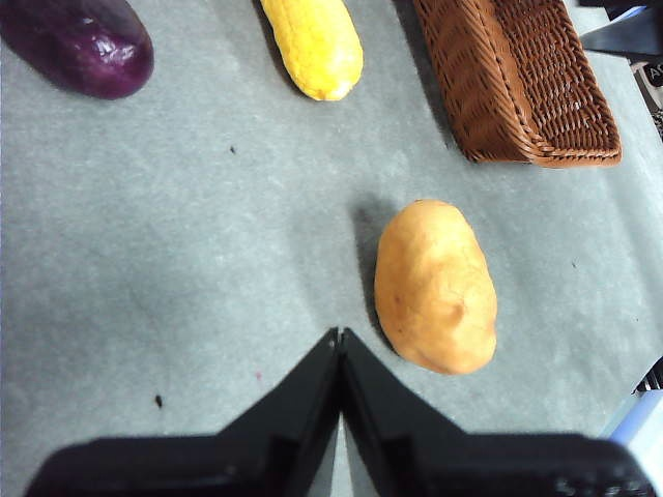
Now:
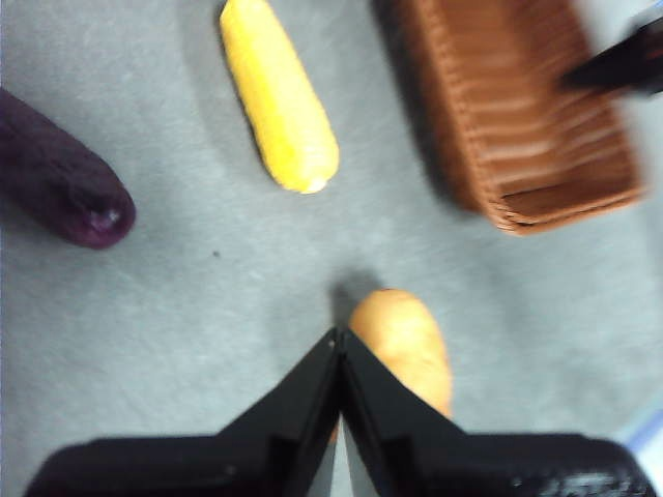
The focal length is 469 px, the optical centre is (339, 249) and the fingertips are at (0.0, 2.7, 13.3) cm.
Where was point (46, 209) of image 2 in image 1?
[50, 22]
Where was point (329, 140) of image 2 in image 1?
[355, 39]
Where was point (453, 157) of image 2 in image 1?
[471, 87]
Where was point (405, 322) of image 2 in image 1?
[451, 224]
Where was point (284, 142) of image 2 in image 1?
[313, 29]
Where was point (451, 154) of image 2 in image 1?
[468, 85]
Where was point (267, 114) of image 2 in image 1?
[292, 2]
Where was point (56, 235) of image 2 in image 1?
[55, 80]
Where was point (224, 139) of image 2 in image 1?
[239, 34]
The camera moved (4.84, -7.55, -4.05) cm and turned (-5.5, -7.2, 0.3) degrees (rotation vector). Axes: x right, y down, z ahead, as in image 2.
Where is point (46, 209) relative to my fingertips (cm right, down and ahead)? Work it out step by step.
Same point in image 1: (50, 22)
Lens distortion: small
With the camera's turn undone = (50, 22) rotated by (5.5, 7.2, -0.3) degrees = (113, -17)
Disparity in y = -17 - 209 = -226 px
Pixels from centre = -17 - 249 = -266 px
Depth = (focal length * move down - pixels from centre * move ahead) / disparity = (469 * (-7.55) - (-266) * (-4.05)) / (-226) = (-3540.95 - 1077.3) / (-226) = -4618.25 / (-226) = 20.4 cm
Right of the camera = (x - centre x) * depth / focal length = (46 - 339) * 20.4 / 469 = -12.7 cm
Down from the camera = (y - centre y) * depth / focal length = (209 - 249) * 20.4 / 469 = -1.7 cm
Offset = (right, down, depth) - fingertips = (-12.7, -1.7, 20.4) - (0.0, 2.7, 13.3) = (-12.7, -4.4, 7.1) cm
If I closed now, would that point be between the fingertips? no
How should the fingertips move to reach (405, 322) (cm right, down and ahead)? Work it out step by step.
Same point in image 1: (451, 224)
Lens distortion: small
With the camera's turn undone = (451, 224) rotated by (5.5, 7.2, -0.3) degrees = (517, 176)
Disparity in y = 176 - 322 = -146 px
Pixels from centre = 176 - 249 = -73 px
Depth = (focal length * move down - pixels from centre * move ahead) / disparity = (469 * (-7.55) - (-73) * (-4.05)) / (-146) = (-3540.95 - 295.65) / (-146) = -3836.6 / (-146) = 26.3 cm
Right of the camera = (x - centre x) * depth / focal length = (405 - 339) * 26.3 / 469 = 3.7 cm
Down from the camera = (y - centre y) * depth / focal length = (322 - 249) * 26.3 / 469 = 4.1 cm
Offset = (right, down, depth) - fingertips = (3.7, 4.1, 26.3) - (0.0, 2.7, 13.3) = (3.7, 1.4, 13.0) cm
If I closed now, would that point be between the fingertips? no
